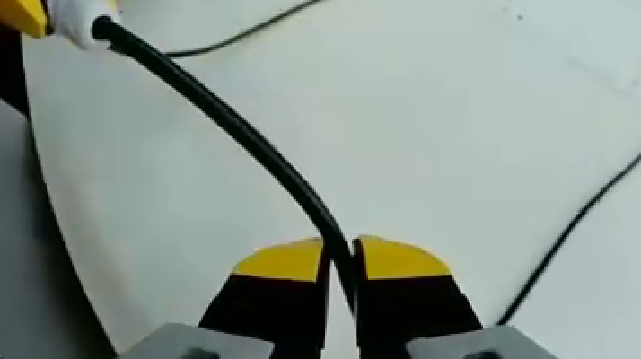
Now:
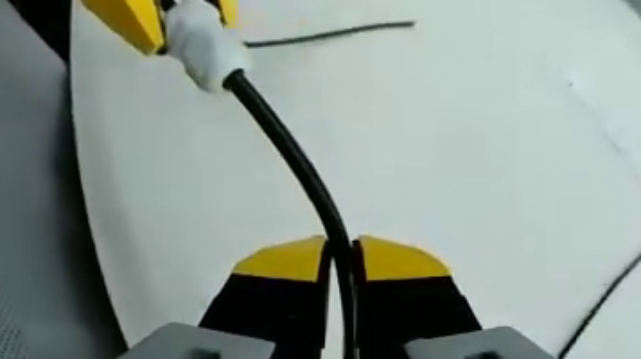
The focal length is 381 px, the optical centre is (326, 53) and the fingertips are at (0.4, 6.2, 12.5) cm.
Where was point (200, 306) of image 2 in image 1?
[198, 308]
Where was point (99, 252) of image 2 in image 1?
[85, 284]
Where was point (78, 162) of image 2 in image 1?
[53, 209]
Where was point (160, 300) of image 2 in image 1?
[150, 317]
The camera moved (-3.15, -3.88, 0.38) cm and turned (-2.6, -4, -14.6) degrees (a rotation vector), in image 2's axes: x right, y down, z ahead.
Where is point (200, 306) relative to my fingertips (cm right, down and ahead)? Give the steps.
In image 1: (198, 308)
Lens distortion: too large to triangulate
Estimated depth ≈ 20.8 cm
Right of the camera ≈ -8.6 cm
Down from the camera ≈ 17.3 cm
Offset = (right, down, depth) - fingertips = (-8.6, 17.3, 20.8) - (0.4, 6.2, 12.5) = (-9.0, 11.1, 8.3) cm
Is that point where the fingertips would close? no
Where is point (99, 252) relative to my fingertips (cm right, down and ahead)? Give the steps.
In image 1: (85, 284)
Lens distortion: too large to triangulate
Estimated depth ≈ 21.5 cm
Right of the camera ≈ -16.7 cm
Down from the camera ≈ 14.6 cm
Offset = (right, down, depth) - fingertips = (-16.7, 14.6, 21.5) - (0.4, 6.2, 12.5) = (-17.1, 8.4, 9.0) cm
Is that point where the fingertips would close? no
